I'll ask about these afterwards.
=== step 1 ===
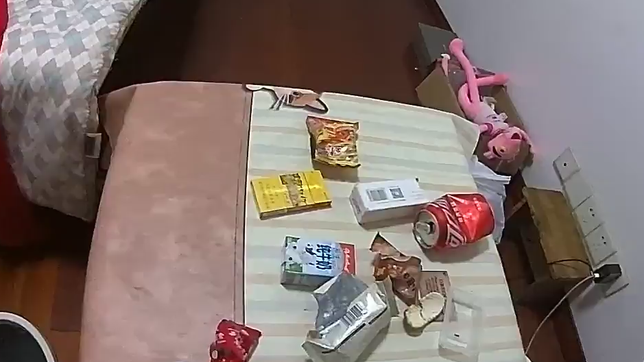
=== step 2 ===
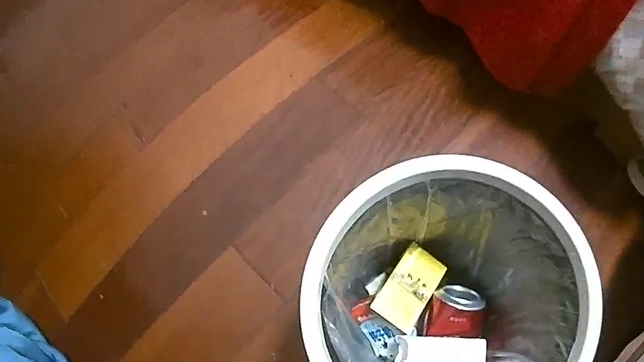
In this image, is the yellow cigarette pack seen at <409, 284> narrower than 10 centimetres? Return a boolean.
True
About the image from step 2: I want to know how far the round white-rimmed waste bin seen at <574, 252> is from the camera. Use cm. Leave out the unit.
33.2
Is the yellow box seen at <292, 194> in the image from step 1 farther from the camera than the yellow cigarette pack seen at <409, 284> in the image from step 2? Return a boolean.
True
